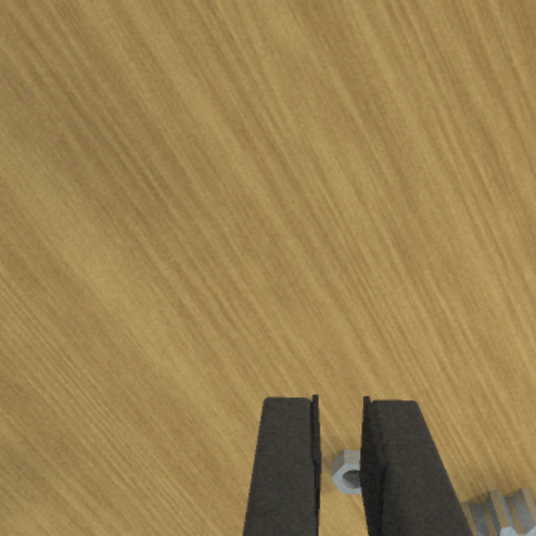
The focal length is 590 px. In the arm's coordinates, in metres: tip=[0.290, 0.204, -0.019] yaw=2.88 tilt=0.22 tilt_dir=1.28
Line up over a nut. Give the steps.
Nut: pixel (343, 477)
Going straight down, the gripper lands at: (333, 331)
Offset right in the picture: about 0.005 m
Offset up in the picture: about -0.054 m
Picture right, in the arm's axes = (cos(yaw), sin(yaw)) = (cos(2.88), sin(2.88)) = (-0.966, 0.259)
Picture up, in the arm's axes = (-sin(yaw), cos(yaw)) = (-0.259, -0.966)
Move = offset right * picture right + offset up * picture up = 0.005 * (-0.966, 0.259) + (-0.054) * (-0.259, -0.966) = (0.009, 0.053) m
Goal = tip + move = (0.290, 0.204) + (0.009, 0.053) = (0.299, 0.257) m
Distance to move = sqrt(0.009^2 + 0.053^2) = 0.054 m
Lined up already (within 0.02 m)? 0.054 >= 0.02, so no
